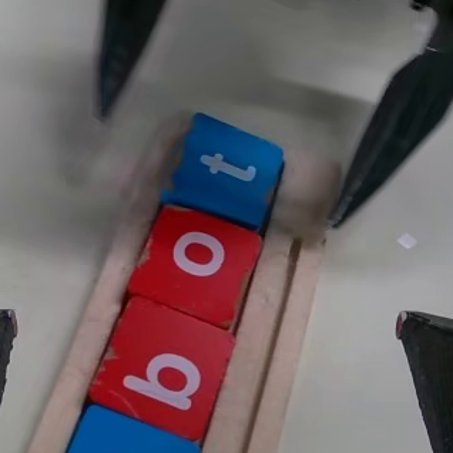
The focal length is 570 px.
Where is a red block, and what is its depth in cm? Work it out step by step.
Pixel: (161, 372)
Opposite edges: (109, 346), (218, 389)
Size in pixels = √((218 − 109)² + (389 − 346)²) = 117 px
Physical size ≈ 3.2 cm
Depth = focal length × physical size / size in pixels = 570 × 3.2 / 117 = 15.6 cm
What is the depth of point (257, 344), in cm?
16.3
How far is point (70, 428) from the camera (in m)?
0.150
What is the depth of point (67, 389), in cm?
15.4
